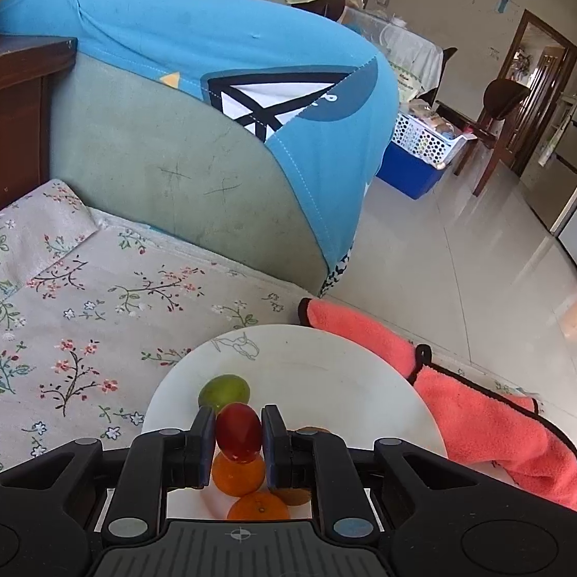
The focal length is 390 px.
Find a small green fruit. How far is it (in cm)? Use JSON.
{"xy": [225, 391], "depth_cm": 22.9}
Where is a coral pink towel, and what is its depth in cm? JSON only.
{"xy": [489, 421], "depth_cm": 25.2}
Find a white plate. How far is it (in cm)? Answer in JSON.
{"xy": [324, 364], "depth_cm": 28.5}
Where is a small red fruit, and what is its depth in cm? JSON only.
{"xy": [237, 431], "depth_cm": 13.9}
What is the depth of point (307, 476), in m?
0.097
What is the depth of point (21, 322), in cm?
25.9
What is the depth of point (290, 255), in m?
0.357
